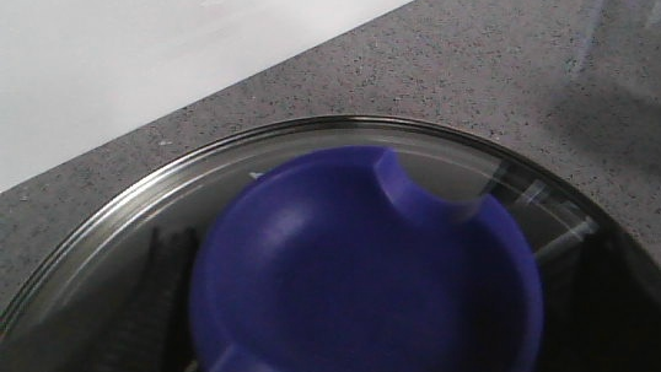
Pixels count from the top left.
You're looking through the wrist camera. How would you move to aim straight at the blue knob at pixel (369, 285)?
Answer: left by 4 millimetres; down by 1 millimetre
